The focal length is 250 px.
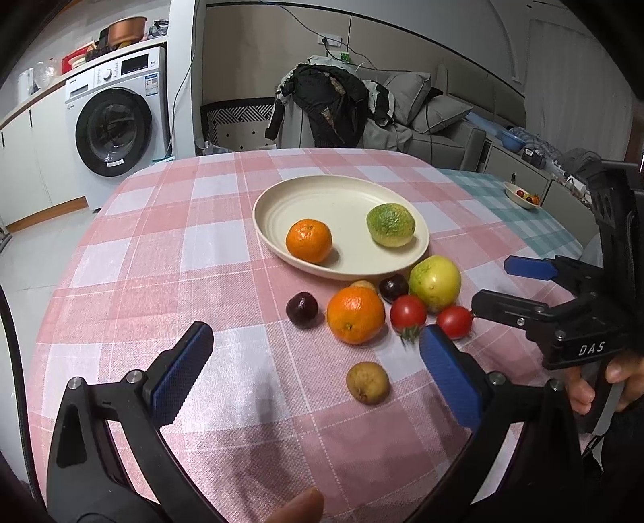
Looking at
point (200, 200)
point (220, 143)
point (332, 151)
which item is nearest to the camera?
point (200, 200)

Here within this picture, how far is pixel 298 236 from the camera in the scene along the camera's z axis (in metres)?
0.258

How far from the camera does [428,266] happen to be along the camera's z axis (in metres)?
0.221

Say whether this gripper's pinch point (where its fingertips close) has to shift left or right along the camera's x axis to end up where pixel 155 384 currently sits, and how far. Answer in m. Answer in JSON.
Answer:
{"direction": "left", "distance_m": 0.054}

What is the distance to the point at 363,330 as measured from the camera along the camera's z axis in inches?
7.46

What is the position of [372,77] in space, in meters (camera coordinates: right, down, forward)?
(0.504, -1.572, 1.767)

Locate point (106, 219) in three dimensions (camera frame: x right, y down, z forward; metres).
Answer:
(-0.366, -0.060, 0.314)

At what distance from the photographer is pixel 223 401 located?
159 mm

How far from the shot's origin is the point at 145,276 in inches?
9.47

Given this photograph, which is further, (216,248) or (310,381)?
(216,248)

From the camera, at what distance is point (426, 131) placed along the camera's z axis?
1.754 m

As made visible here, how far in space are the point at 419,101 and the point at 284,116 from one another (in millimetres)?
1167

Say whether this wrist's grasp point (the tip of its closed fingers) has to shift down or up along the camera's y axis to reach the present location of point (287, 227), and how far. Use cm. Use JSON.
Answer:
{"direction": "up", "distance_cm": 7.0}

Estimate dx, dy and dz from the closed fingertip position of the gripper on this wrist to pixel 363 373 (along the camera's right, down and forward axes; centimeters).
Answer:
(3.5, 5.2, 3.1)

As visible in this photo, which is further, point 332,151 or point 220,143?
point 220,143

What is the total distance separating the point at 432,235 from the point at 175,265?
33.6 centimetres

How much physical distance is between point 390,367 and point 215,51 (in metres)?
2.386

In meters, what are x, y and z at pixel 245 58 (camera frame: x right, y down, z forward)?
(-0.612, -1.689, 1.590)

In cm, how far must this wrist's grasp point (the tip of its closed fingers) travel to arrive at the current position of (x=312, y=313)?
8.5

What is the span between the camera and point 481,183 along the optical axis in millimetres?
950

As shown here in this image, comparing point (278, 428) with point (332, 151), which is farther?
point (332, 151)

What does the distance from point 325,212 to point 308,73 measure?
3.785 ft

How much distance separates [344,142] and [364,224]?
41.12 inches

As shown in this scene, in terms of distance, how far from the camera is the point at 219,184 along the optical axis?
42.0cm

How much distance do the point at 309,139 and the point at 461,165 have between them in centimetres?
147.5

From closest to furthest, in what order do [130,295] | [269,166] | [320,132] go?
[130,295], [269,166], [320,132]

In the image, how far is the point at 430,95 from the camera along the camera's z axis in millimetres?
1739
